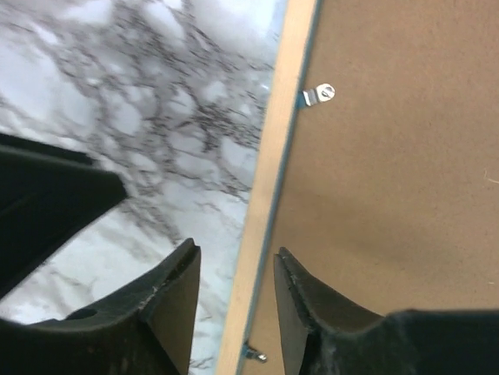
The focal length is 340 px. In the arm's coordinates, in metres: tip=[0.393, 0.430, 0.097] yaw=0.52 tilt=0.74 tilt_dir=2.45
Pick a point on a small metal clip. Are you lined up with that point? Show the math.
Small metal clip: at (321, 94)
Going straight down, the gripper lands at: (270, 224)
Gap right in the picture ~ 0.028 m
Gap up in the picture ~ 0.074 m
Picture right, in the arm's axes = (cos(yaw), sin(yaw)) = (cos(0.52), sin(0.52)) = (0.868, 0.497)
Picture up, in the arm's axes = (-sin(yaw), cos(yaw)) = (-0.497, 0.868)
Move = gap right * picture right + gap up * picture up = 0.028 * (0.868, 0.497) + 0.074 * (-0.497, 0.868) = (-0.012, 0.078) m
New position = tip + move = (0.393, 0.430) + (-0.012, 0.078) = (0.381, 0.508) m
Length of the move = sqrt((-0.012)**2 + 0.078**2) = 0.079 m
Lined up (within 0.02 m)? 0.079 >= 0.02, so no
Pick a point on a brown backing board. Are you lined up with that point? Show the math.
Brown backing board: at (402, 204)
Going straight down, the gripper lands at: (270, 224)
Gap right in the picture ~ 0.072 m
Gap up in the picture ~ 0.014 m
Picture right, in the arm's axes = (cos(yaw), sin(yaw)) = (cos(0.52), sin(0.52)) = (0.868, 0.497)
Picture up, in the arm's axes = (-sin(yaw), cos(yaw)) = (-0.497, 0.868)
Move = gap right * picture right + gap up * picture up = 0.072 * (0.868, 0.497) + 0.014 * (-0.497, 0.868) = (0.056, 0.048) m
New position = tip + move = (0.393, 0.430) + (0.056, 0.048) = (0.449, 0.478) m
Length of the move = sqrt(0.056**2 + 0.048**2) = 0.074 m
Lined up (within 0.02 m)? 0.074 >= 0.02, so no
